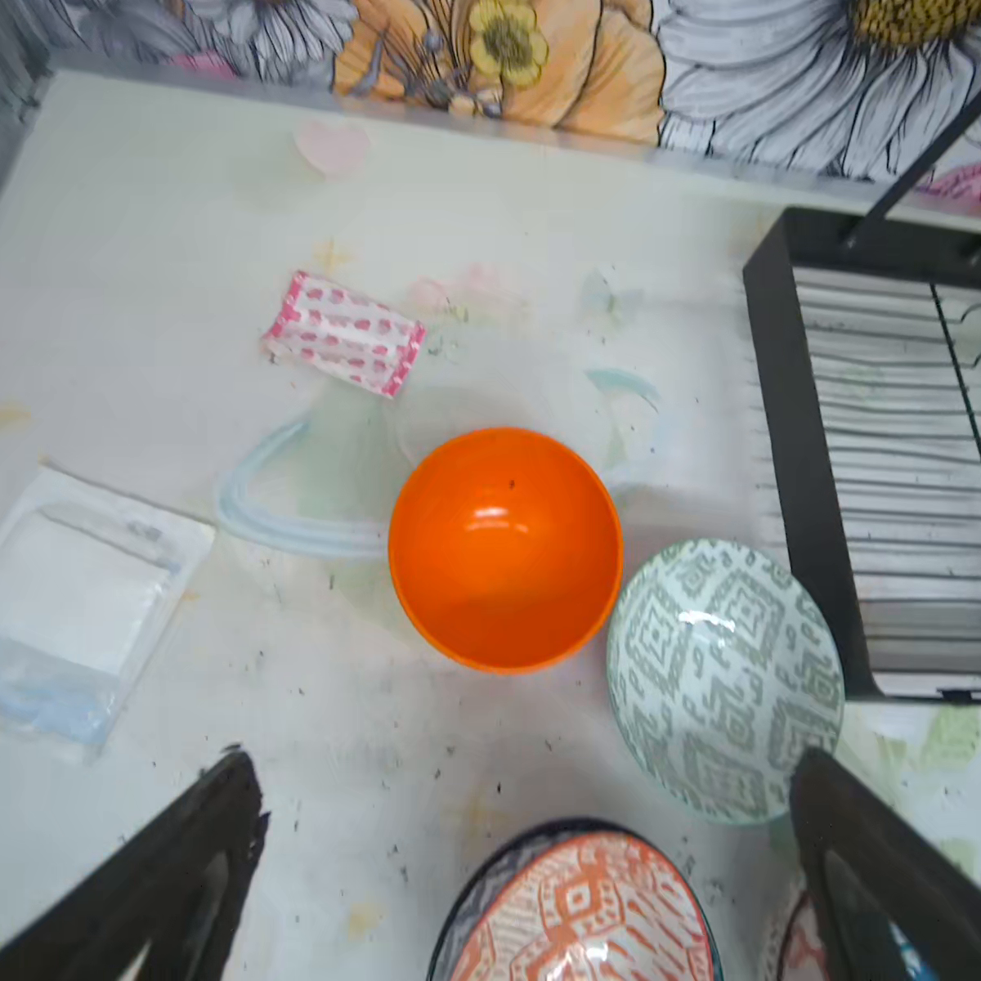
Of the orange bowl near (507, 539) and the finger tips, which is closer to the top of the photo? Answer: The orange bowl near (507, 539).
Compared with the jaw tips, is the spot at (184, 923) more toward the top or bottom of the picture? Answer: Bottom.
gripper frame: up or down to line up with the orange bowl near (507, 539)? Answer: down
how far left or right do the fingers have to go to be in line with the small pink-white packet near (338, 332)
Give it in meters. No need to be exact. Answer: 0.12 left
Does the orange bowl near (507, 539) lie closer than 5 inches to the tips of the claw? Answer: No.
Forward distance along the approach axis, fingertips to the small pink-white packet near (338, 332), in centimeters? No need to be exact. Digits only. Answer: 29
